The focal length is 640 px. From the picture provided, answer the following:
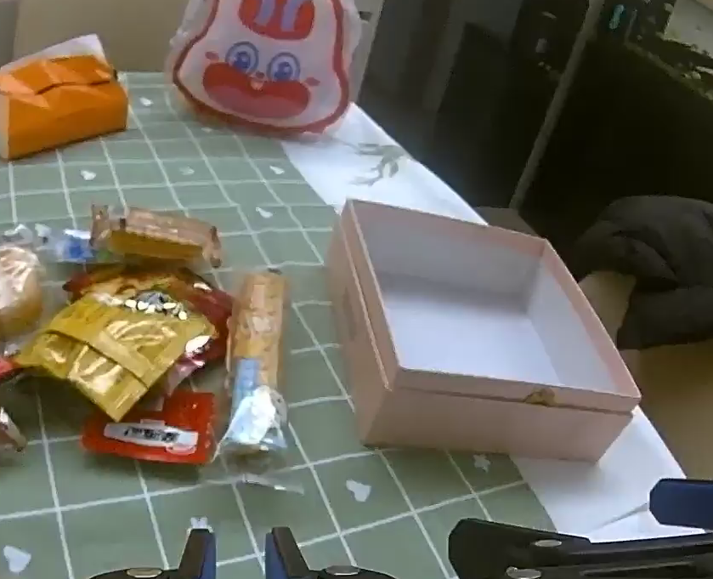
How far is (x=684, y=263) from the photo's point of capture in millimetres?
774

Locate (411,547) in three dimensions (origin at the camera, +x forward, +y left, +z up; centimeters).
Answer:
(34.9, -3.6, -14.8)

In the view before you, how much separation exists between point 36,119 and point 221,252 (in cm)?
24.5

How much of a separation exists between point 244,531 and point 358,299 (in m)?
0.186

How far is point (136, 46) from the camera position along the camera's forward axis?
1.270m

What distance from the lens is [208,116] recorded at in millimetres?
742

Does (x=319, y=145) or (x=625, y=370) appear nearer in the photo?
(x=625, y=370)

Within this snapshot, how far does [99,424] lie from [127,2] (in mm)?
1176

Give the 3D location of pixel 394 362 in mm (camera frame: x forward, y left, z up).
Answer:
(375, -23, -43)

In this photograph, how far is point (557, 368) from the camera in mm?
533

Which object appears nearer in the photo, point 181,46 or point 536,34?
point 181,46

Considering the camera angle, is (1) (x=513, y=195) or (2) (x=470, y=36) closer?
(2) (x=470, y=36)

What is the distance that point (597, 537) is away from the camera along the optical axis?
399 mm

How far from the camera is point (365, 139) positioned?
795 millimetres

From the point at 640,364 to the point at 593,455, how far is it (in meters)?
0.428

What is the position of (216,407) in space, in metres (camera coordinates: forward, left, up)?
(0.390, 0.088, -0.074)

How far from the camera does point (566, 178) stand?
8.224ft

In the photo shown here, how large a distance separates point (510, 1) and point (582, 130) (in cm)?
69.7

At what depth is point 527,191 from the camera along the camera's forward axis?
270.5 centimetres

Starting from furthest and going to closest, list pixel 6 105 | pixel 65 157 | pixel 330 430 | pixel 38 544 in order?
1. pixel 65 157
2. pixel 6 105
3. pixel 330 430
4. pixel 38 544

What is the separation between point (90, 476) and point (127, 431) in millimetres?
36

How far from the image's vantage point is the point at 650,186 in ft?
7.007

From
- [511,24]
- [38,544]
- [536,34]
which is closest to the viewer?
[38,544]
